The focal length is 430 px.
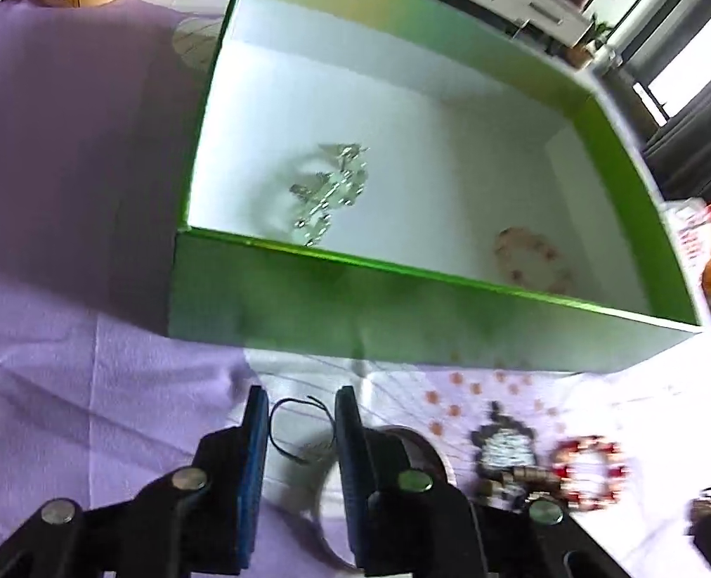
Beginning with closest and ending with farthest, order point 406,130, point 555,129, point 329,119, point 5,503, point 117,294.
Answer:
point 5,503 < point 117,294 < point 329,119 < point 406,130 < point 555,129

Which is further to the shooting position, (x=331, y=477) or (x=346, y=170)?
(x=346, y=170)

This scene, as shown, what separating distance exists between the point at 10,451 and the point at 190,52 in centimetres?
23.5

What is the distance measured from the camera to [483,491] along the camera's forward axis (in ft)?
0.576

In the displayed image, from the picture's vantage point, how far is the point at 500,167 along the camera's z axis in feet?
0.954

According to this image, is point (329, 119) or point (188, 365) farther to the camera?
point (329, 119)

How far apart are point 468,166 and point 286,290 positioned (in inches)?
7.92

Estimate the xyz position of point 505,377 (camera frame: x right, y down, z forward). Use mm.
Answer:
(78, 45, 210)

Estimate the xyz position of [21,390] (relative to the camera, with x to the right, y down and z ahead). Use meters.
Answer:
(-0.114, 0.036, 0.113)

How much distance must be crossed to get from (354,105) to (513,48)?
12.6cm

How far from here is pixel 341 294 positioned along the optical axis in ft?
0.396

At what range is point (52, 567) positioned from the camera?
4.1 centimetres

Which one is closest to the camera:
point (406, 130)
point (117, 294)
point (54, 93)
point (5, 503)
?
point (5, 503)

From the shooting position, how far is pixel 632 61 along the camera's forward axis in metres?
2.168

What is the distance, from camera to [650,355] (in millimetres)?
223

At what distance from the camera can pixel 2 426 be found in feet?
0.344

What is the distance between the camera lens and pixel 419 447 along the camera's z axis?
0.171 metres

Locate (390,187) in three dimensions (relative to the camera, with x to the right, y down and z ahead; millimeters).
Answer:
(20, -55, 232)

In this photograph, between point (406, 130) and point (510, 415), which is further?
point (406, 130)

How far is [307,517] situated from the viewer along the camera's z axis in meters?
0.141

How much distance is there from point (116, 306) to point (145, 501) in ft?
0.338

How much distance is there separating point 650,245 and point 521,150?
12.9 cm

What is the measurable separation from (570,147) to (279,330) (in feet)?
0.970
